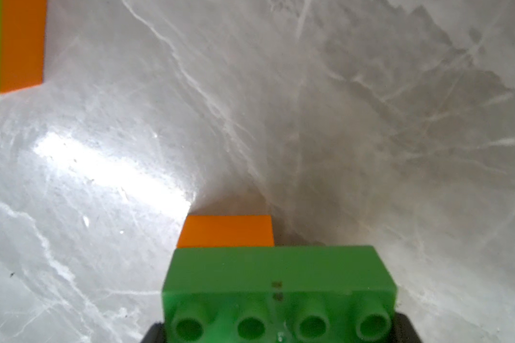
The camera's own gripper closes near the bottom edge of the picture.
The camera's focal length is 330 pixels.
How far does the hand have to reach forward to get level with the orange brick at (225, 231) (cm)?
2.7 cm along the approach axis.
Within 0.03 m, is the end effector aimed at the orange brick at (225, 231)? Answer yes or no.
yes
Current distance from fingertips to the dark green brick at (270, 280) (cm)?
Roughly 2.1 cm.
